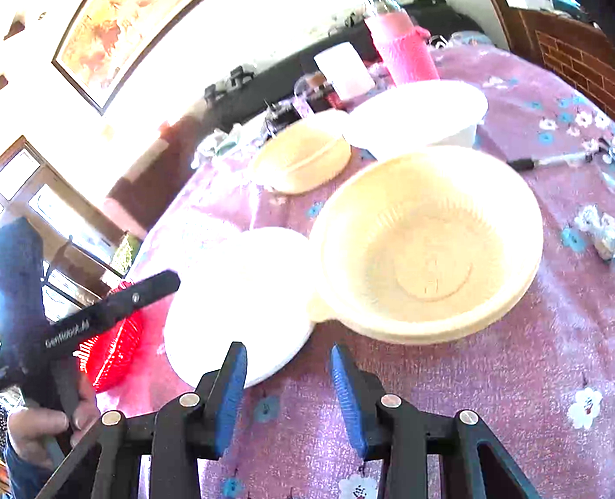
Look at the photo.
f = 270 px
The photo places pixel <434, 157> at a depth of 18 centimetres.
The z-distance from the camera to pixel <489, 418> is 9 centimetres.
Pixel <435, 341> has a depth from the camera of 10 centimetres.
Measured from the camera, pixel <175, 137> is 161 centimetres away.
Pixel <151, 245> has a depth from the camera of 52 centimetres.
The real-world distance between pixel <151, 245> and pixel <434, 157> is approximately 56 centimetres.
